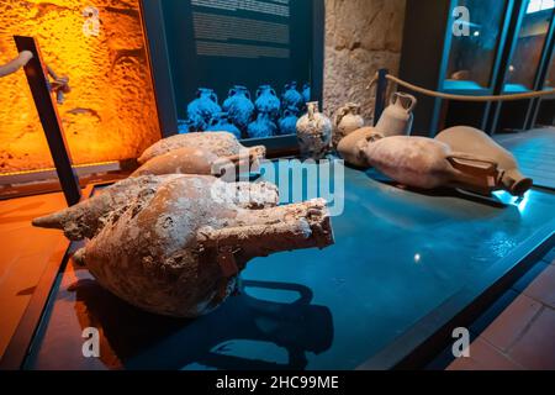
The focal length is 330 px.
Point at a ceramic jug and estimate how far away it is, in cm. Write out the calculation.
Pixel: (432, 164)
Opposite edges: (365, 149), (502, 184)
Apparent size = √((502 − 365)² + (184 − 149)²) = 141 px
Actual size ≈ 77.3 cm
Depth = focal length × actual size / apparent size = 330 × 77.3 / 141 = 180.9 cm
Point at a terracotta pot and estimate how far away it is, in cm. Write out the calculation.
Pixel: (490, 152)
Opposite edges: (448, 128), (530, 187)
Apparent size = √((530 − 448)² + (187 − 128)²) = 101 px
Actual size ≈ 56.3 cm
Depth = focal length × actual size / apparent size = 330 × 56.3 / 101 = 184.0 cm
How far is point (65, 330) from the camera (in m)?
1.04
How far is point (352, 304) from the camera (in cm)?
110.4
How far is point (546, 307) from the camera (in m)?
1.14
